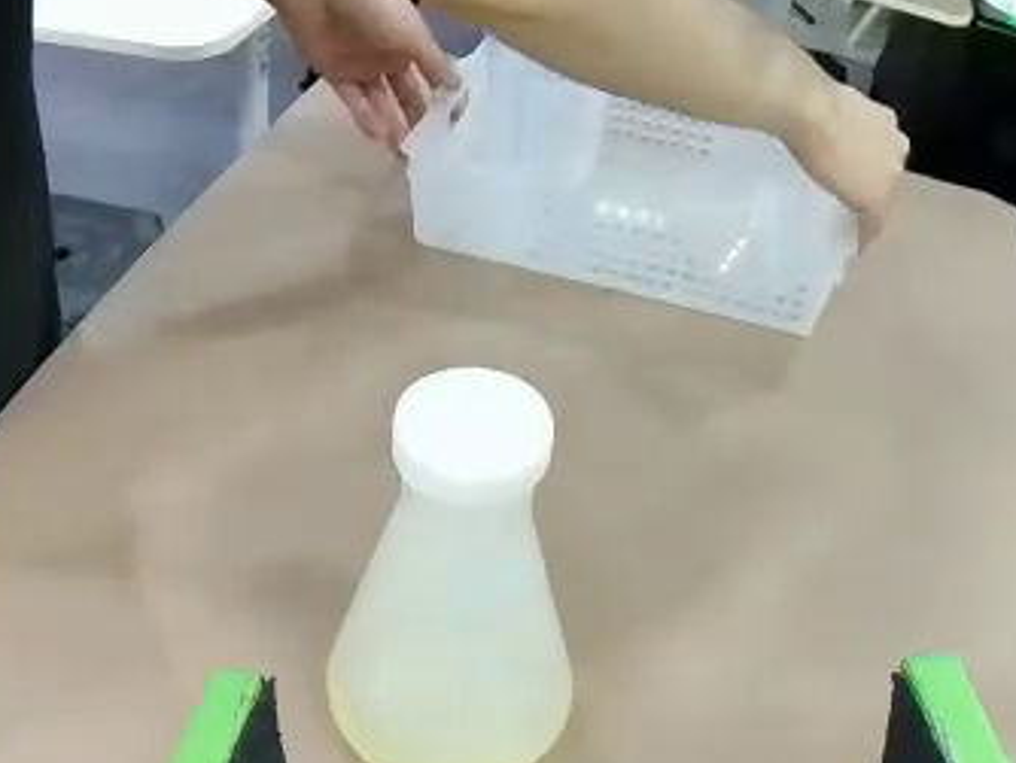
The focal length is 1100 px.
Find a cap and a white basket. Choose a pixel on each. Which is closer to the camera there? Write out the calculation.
Cap: at (466, 427), depth ~ 34.7 cm
White basket: at (564, 180), depth ~ 65.6 cm
Depths: 34.7 < 65.6
Closer: cap
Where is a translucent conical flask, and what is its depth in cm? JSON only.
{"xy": [448, 661], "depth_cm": 38.6}
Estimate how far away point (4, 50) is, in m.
0.46
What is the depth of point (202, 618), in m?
0.47
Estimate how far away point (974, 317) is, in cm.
73.9
